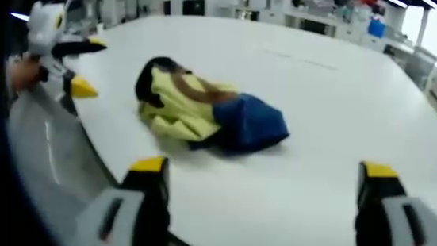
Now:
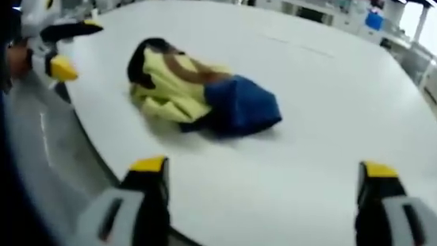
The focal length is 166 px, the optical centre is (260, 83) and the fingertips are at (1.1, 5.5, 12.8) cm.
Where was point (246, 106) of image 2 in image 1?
[254, 125]
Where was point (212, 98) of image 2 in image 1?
[220, 118]
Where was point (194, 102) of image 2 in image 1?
[203, 121]
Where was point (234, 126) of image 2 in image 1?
[242, 144]
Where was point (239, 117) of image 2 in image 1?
[248, 136]
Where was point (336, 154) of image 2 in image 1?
[342, 165]
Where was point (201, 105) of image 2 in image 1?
[210, 124]
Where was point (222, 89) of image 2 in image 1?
[230, 108]
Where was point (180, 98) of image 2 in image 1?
[189, 117]
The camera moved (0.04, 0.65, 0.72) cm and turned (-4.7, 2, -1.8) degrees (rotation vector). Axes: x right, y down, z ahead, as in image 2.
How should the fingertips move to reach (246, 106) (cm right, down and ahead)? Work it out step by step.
Match in image 1: (254, 125)
Lens distortion: small
Corrected for the turn = (254, 125) rotated by (4.7, -2, 1.8) degrees = (247, 111)
Disparity in y = 111 - 106 = 5 px, too small to triangulate
Depth by eye ≈ 21.5 cm
Right of the camera = (x - centre x) × depth / focal length = (246 - 260) × 21.5 / 166 = -1.8 cm
Down from the camera = (y - centre y) × depth / focal length = (106 - 83) × 21.5 / 166 = 3.0 cm
From the fingertips = (right, down, depth) - fingertips = (-1.8, 3.0, 21.5) - (1.1, 5.5, 12.8) = (-2.9, -2.5, 8.7) cm
Would closing now pinch that exact spot? no
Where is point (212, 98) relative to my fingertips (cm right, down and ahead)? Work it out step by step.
Match in image 1: (220, 118)
Lens distortion: small
Corrected for the turn = (220, 118) rotated by (4.7, -2, 1.8) degrees = (214, 103)
Disparity in y = 103 - 98 = 5 px, too small to triangulate
Depth by eye ≈ 19.9 cm
Right of the camera ≈ -6.0 cm
Down from the camera ≈ 1.8 cm
From the fingertips = (right, down, depth) - fingertips = (-6.0, 1.8, 19.9) - (1.1, 5.5, 12.8) = (-7.1, -3.7, 7.1) cm
Would closing now pinch that exact spot? no
